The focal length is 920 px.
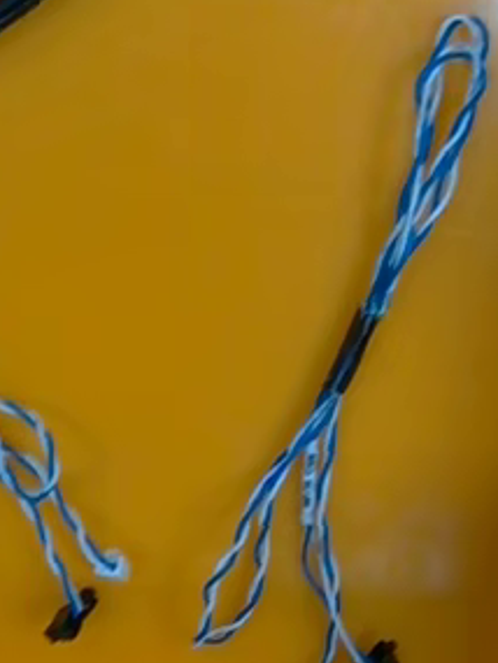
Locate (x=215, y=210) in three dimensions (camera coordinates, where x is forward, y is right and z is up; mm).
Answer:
(187, -7, 25)

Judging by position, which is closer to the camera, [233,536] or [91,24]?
[91,24]

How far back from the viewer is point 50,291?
18.6 cm

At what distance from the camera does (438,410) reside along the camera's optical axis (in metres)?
0.207

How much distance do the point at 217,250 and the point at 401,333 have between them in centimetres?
4.4

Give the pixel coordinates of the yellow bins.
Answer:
(154, 189)

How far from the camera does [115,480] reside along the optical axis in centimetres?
20.0

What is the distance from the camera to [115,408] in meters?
0.195

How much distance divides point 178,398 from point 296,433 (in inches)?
1.06

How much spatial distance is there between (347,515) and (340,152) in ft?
0.264

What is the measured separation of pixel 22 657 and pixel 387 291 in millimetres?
117

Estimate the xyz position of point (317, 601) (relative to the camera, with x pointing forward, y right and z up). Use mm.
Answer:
(216, 15, -62)

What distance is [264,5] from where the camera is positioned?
0.581 feet

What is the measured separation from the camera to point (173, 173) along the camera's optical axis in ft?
0.601

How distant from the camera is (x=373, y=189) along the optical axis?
19.1cm

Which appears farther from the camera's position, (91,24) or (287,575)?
(287,575)

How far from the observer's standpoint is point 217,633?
8.43 inches
